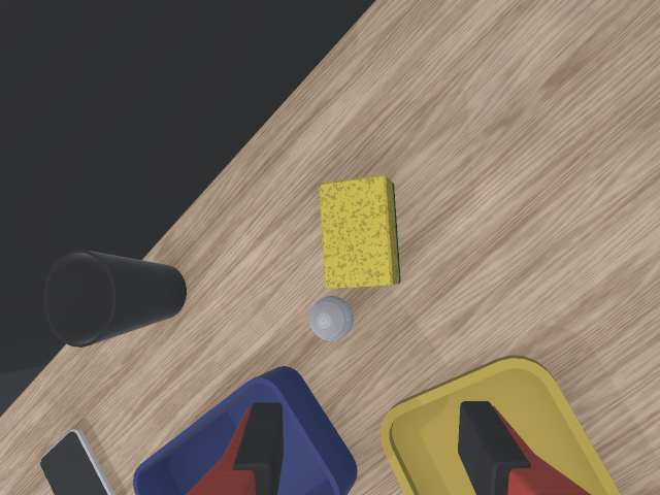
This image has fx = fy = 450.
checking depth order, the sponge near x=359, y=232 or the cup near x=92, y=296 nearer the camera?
the sponge
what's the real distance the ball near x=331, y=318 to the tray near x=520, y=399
16.5 cm
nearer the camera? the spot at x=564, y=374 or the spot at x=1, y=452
the spot at x=564, y=374
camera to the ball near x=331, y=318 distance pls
37.9 cm
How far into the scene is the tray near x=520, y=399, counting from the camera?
35.8 cm
